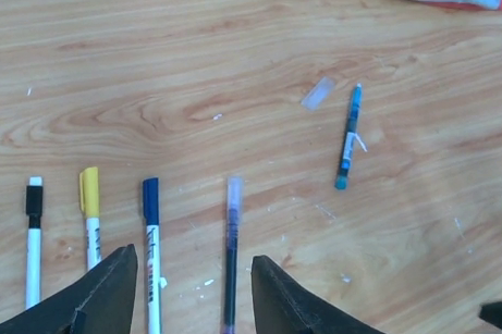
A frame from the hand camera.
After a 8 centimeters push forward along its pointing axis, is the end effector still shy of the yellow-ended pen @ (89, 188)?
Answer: Yes.
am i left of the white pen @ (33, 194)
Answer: No.
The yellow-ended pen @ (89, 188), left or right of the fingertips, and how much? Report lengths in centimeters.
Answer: Left by 8.6 centimeters.
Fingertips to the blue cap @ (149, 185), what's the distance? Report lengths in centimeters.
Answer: 21.2 centimeters.
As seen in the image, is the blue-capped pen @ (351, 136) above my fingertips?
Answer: Yes.
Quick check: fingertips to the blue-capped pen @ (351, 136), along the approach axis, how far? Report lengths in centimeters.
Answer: 24.9 centimeters.
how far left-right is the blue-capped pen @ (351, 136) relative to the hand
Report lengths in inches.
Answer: Right by 6.0 inches.
